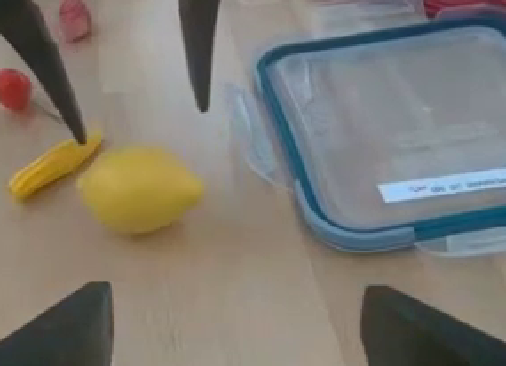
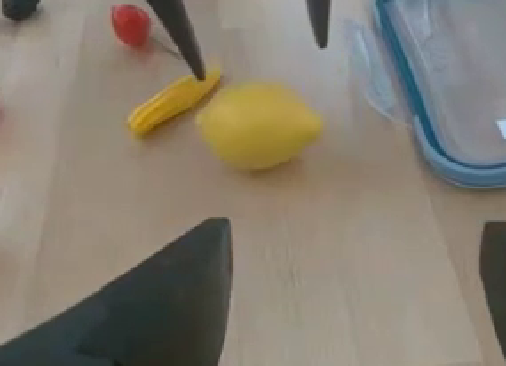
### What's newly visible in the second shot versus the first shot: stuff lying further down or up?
Down

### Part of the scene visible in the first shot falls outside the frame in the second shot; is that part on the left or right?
Right

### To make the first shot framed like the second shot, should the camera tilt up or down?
Down

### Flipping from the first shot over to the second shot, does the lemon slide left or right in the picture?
Right

